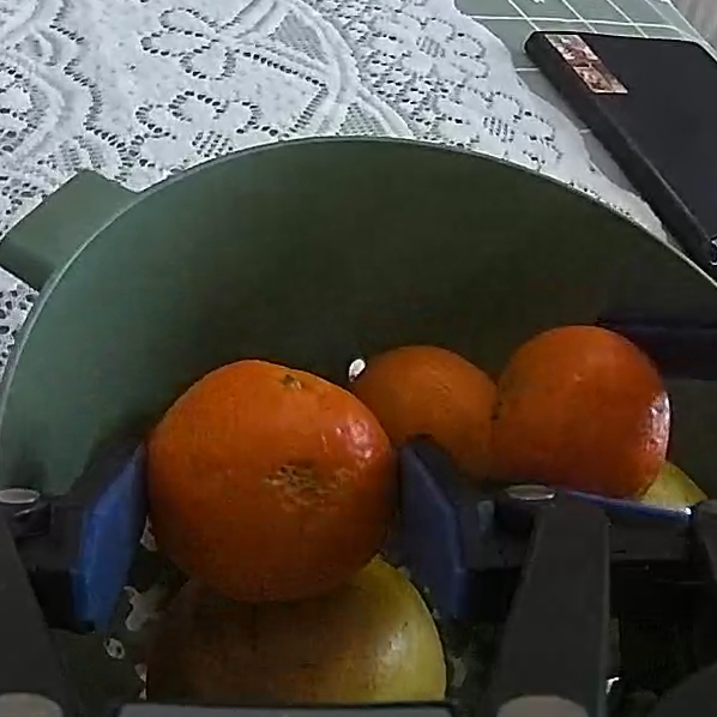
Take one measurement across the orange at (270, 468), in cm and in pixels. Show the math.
Real size ≈ 4.0 cm
Edge pixels: (270, 363), (270, 600)
Apparent size = 600 − 363 = 237 px
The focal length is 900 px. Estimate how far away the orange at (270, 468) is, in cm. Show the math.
Distance = focal length × real size / apparent size = 900 × 4.0 / 237 = 15.2 cm
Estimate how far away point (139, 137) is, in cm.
33.7
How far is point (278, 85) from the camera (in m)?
0.382
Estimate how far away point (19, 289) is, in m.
0.273
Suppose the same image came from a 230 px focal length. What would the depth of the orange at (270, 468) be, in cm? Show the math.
Distance = focal length × real size / apparent size = 230 × 4.0 / 237 = 3.9 cm
